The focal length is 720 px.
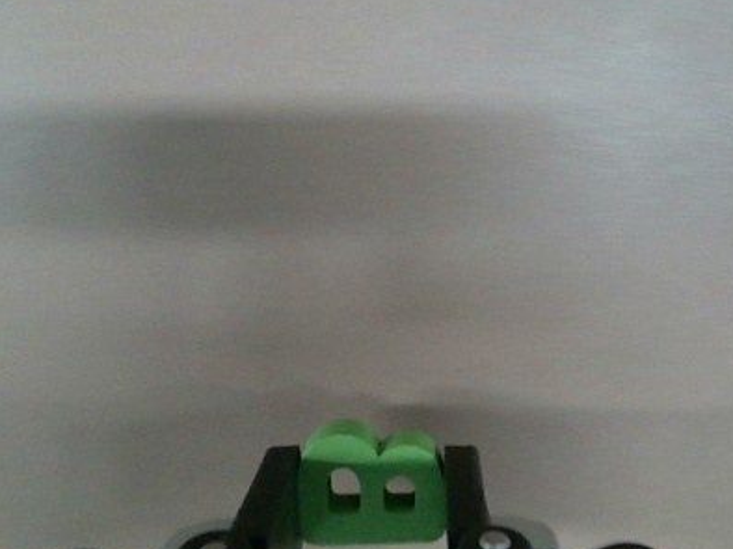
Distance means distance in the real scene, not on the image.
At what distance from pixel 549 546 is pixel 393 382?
56 millimetres

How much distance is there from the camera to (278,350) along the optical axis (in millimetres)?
182

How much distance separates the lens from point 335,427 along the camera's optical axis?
148 mm

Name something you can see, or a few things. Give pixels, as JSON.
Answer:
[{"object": "green letter", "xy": [361, 488]}]

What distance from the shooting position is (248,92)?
0.170 m

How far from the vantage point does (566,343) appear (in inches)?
6.88

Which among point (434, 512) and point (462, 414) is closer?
point (434, 512)

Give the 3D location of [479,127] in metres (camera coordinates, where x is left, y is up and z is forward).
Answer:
(-0.027, 0.035, 0.167)

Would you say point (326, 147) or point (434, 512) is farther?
point (326, 147)

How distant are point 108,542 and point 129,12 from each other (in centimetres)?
13.4

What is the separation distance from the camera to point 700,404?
175mm

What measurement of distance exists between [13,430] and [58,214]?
57 millimetres

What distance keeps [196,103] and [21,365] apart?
0.080 metres

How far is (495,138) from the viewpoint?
167mm

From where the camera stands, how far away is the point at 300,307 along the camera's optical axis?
179 mm

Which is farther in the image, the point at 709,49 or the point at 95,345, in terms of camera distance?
the point at 95,345

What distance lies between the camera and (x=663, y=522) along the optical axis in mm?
181

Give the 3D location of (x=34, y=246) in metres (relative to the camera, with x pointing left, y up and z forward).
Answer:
(0.081, 0.007, 0.183)
